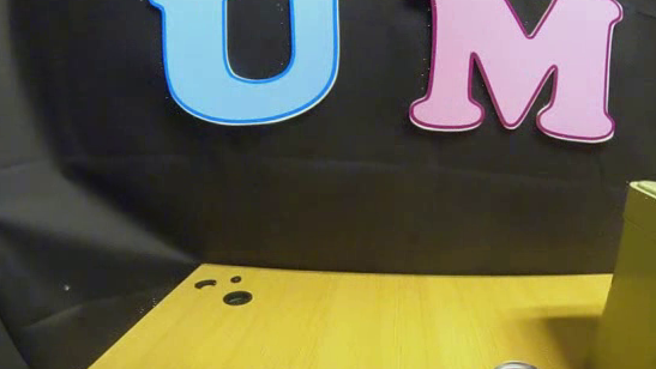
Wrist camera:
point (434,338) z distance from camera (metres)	0.50
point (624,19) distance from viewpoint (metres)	0.45
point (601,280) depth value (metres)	0.63
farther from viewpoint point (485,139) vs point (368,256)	point (368,256)
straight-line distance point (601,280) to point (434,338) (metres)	0.43
